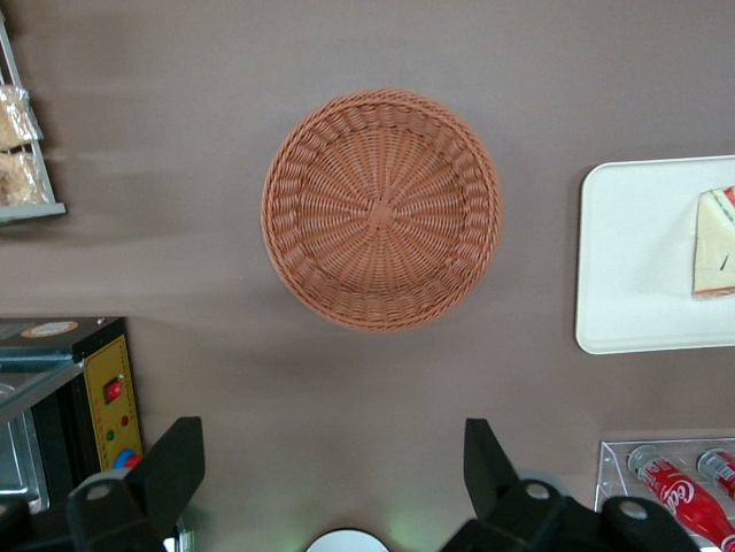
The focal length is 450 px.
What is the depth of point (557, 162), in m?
0.583
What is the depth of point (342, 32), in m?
0.547
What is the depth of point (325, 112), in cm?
51.4
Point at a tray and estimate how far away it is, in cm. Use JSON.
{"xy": [636, 305], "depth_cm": 62.5}
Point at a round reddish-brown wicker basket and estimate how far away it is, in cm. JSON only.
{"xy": [381, 213], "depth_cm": 58.2}
